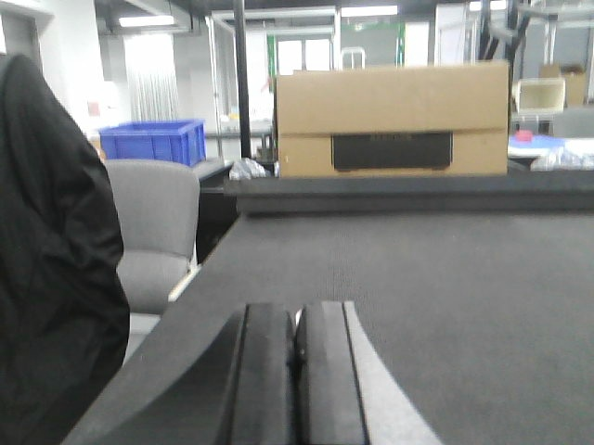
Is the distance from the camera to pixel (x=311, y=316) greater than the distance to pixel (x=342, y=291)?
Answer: no
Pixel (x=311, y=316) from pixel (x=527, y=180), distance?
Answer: From pixel (x=311, y=316) to pixel (x=527, y=180) it is 93.5 cm.
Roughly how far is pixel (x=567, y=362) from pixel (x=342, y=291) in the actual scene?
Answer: The straight-line distance between pixel (x=567, y=362) and pixel (x=342, y=291) is 24.6 cm.
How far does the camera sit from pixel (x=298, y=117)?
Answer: In this image, the depth of pixel (x=298, y=117) is roughly 92.6 cm.
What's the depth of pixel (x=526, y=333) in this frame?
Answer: From the look of it, pixel (x=526, y=333) is 46.3 cm from the camera.
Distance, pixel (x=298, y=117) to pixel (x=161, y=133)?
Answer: Measured point to point, pixel (x=298, y=117) and pixel (x=161, y=133) are 77.4 cm apart.
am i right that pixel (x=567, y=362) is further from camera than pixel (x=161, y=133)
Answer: no
